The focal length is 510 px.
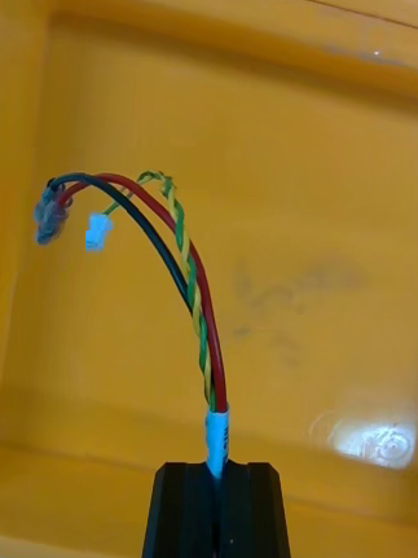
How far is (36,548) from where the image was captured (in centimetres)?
28.6

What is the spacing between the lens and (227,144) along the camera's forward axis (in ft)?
0.90

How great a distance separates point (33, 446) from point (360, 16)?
1.026ft

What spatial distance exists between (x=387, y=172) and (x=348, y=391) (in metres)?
0.14

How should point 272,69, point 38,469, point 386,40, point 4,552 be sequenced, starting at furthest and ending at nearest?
point 38,469, point 4,552, point 272,69, point 386,40

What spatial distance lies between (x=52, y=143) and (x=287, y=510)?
276mm

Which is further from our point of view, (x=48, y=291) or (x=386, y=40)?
(x=48, y=291)

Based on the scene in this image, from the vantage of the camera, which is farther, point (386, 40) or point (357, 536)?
point (357, 536)

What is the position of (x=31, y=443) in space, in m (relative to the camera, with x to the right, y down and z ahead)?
(-0.114, 0.105, 0.342)

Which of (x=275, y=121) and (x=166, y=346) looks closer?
(x=275, y=121)

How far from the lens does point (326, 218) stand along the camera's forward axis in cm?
28.8

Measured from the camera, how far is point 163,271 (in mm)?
301

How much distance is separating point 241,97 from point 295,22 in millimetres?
73

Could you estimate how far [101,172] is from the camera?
28.2 cm

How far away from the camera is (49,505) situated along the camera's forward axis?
0.31 m

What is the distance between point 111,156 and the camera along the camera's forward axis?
27.9 centimetres

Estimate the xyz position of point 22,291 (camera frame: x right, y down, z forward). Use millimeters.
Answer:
(-110, 7, 307)

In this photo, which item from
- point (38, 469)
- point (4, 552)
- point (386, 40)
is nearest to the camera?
point (386, 40)

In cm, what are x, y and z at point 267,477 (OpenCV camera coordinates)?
(1.1, 3.9, 10.4)

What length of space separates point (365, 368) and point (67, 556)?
198 millimetres

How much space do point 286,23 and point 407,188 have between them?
5.05 inches

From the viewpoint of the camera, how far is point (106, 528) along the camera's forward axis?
12.00 inches

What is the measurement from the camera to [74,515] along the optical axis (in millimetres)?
308
